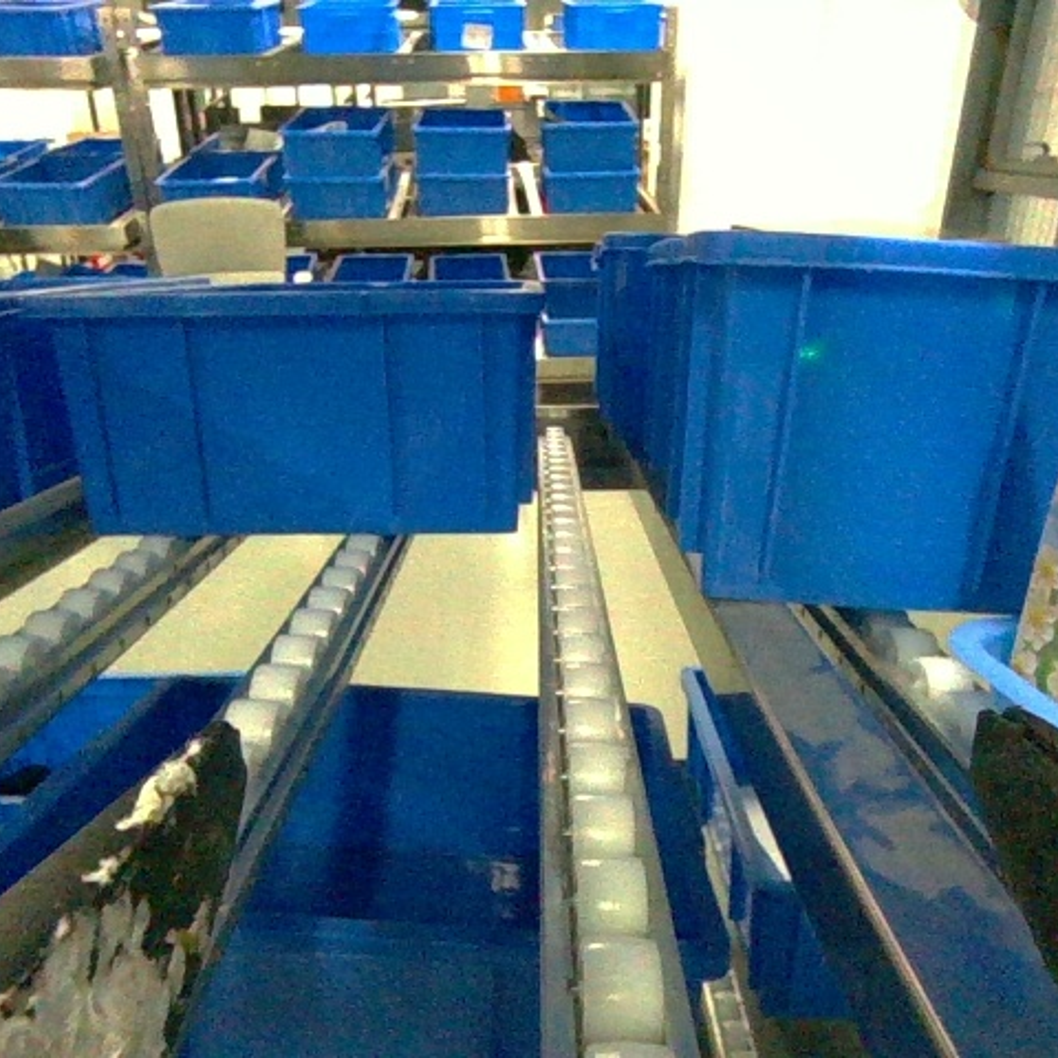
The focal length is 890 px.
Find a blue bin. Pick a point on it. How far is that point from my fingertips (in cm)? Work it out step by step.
Where the fingertips would meet: pixel (617, 752), depth: about 10.0 cm
Blue bin: pixel (360, 406), depth: about 60.4 cm
Forward = object depth - fingertip depth = 60.4 - 10.0 = 50.4 cm
Right of the fingertips: about -13.1 cm
Down from the fingertips: about -12.1 cm
Total distance = sqrt(forward^2 + right^2 + down^2) = sqrt(50.4^2 + (-13.1)^2 + (-12.1)^2) = 53.5 cm
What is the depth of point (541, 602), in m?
0.55
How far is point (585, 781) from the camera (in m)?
0.34
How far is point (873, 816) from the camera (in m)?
0.27
